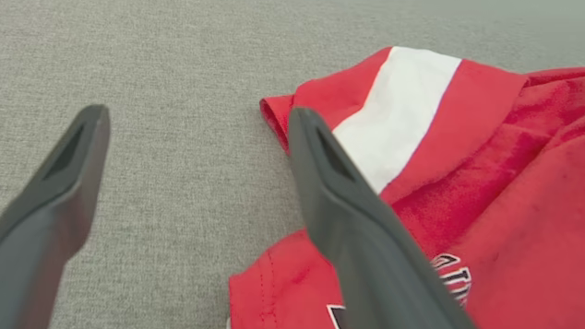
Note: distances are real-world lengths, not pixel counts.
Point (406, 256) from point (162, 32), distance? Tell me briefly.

I get 29.3 centimeters.

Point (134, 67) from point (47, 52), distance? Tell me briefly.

I get 6.2 centimeters.

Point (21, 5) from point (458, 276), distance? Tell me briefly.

I get 33.5 centimeters.

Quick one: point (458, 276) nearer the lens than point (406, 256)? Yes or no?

No

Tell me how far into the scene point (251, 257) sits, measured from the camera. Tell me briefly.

Point (251, 257) sits about 22.7 centimeters away.

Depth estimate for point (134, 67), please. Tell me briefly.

Its depth is about 28.8 centimeters.

